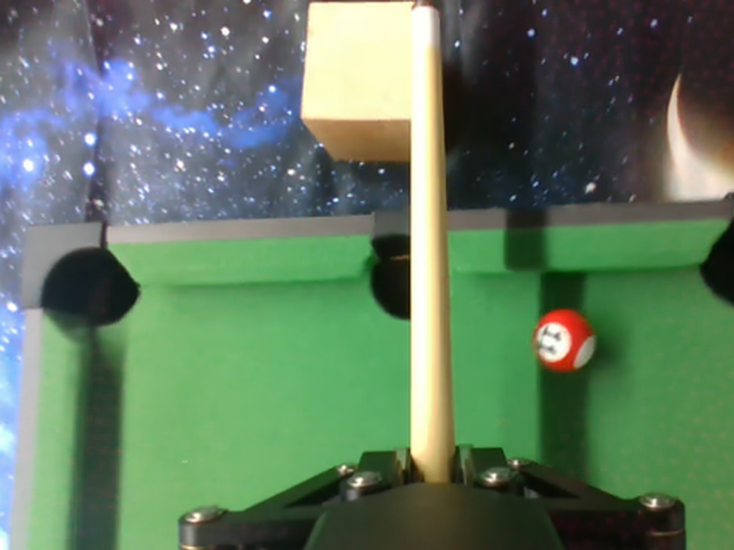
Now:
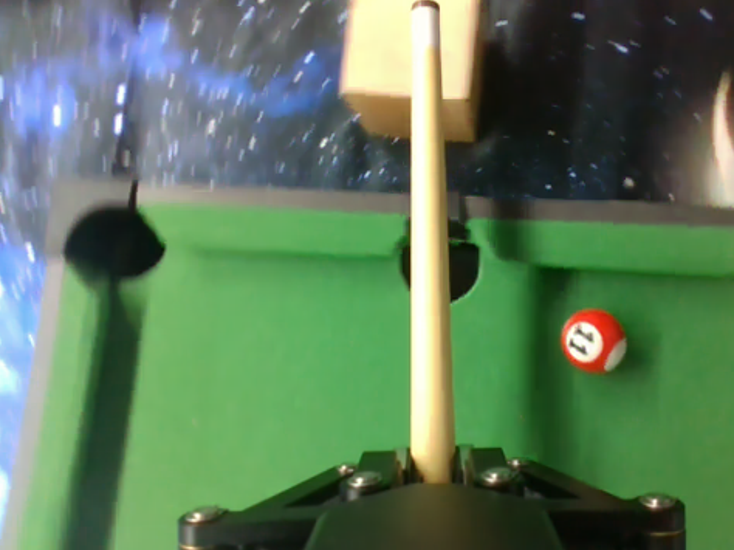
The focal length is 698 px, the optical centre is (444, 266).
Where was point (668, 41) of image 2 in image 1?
[615, 48]
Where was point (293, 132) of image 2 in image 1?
[259, 164]
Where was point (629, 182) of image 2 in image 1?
[591, 186]
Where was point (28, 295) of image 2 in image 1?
[13, 352]
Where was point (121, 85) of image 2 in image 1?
[89, 131]
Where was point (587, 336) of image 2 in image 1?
[555, 336]
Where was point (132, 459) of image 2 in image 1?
[122, 498]
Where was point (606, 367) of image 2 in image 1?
[575, 365]
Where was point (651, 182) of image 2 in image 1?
[611, 185]
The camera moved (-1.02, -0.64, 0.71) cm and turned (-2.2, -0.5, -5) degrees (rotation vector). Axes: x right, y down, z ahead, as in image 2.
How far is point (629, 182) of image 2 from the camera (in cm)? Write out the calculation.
Same point in image 1: (591, 186)
Lens distortion: small
Corrected for the turn = (591, 186) rotated by (2.2, 0.5, 5) degrees = (606, 172)
Shift in x = 606 − 629 = -23 px
Pixels from centre = 606 − 444 = 162 px
Depth = (focal length × move right − pixels from centre × move ahead) ÷ shift = (698 × (-1.02) − 162 × 0.71) ÷ (-23) = (-711.96 − 115.02) ÷ (-23) = -826.98 ÷ (-23) = 36.0 cm
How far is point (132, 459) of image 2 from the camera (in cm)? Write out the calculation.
Same point in image 1: (122, 498)
Lens distortion: small
Corrected for the turn = (122, 498) rotated by (2.2, 0.5, 5) degrees = (115, 440)
Shift in y = 440 − 459 = -19 px
Pixels from centre = 440 − 266 = 174 px
Depth = (focal length × move down − pixels from centre × move ahead) ÷ shift = (698 × (-0.64) − 174 × 0.71) ÷ (-19) = (-446.72 − 123.54) ÷ (-19) = -570.26 ÷ (-19) = 30.0 cm
